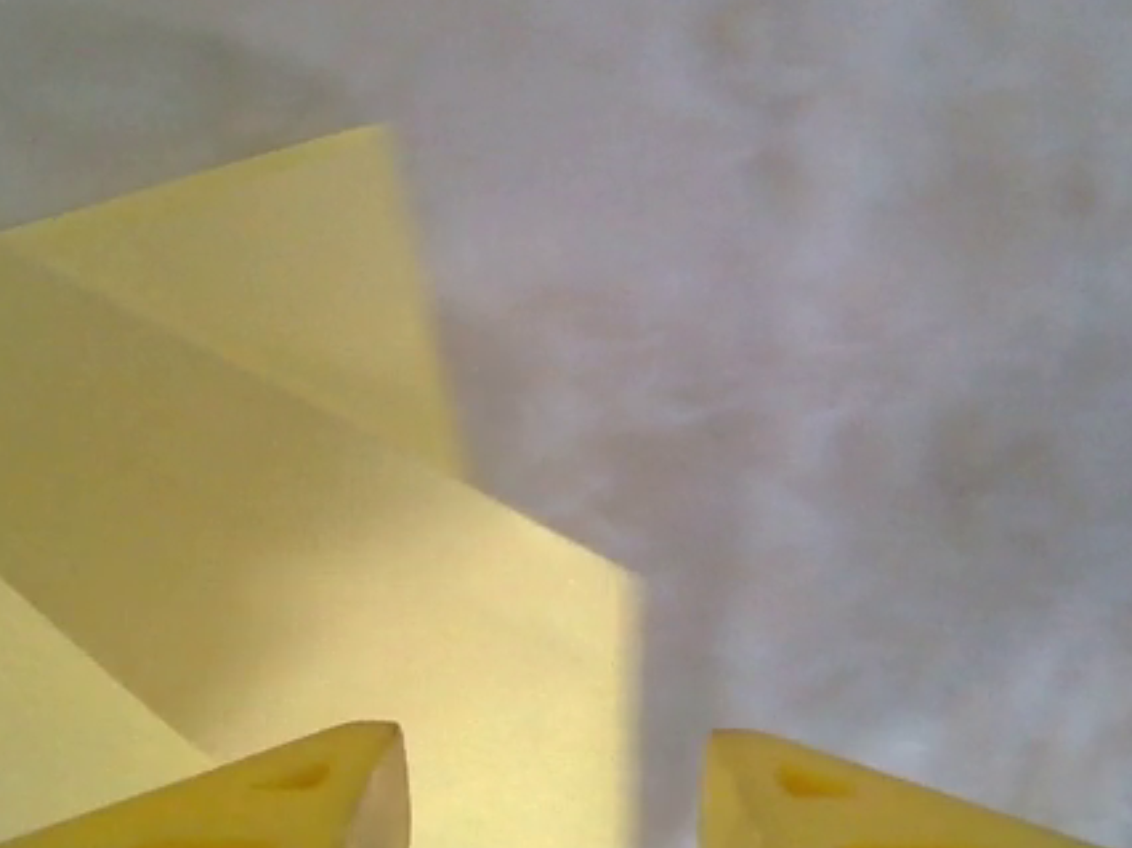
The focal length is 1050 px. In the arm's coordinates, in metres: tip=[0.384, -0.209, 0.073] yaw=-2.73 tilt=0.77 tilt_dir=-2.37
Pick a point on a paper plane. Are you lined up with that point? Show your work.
Paper plane: at (168, 522)
Where the gripper would land if lowered vertically: (232, 574)
Gap right in the picture ~ -0.008 m
Gap up in the picture ~ 0.009 m
Picture right, in the arm's axes = (cos(yaw), sin(yaw)) = (cos(-2.73), sin(-2.73)) = (-0.916, -0.400)
Picture up, in the arm's axes = (-sin(yaw), cos(yaw)) = (0.400, -0.916)
Move = gap right * picture right + gap up * picture up = -0.008 * (-0.916, -0.400) + 0.009 * (0.400, -0.916) = (0.011, -0.005) m
New position = tip + move = (0.384, -0.209) + (0.011, -0.005) = (0.395, -0.214) m
Distance to move = sqrt(0.011**2 + (-0.005)**2) = 0.012 m
Lined up (within 0.02 m)? 0.012 < 0.02, so yes
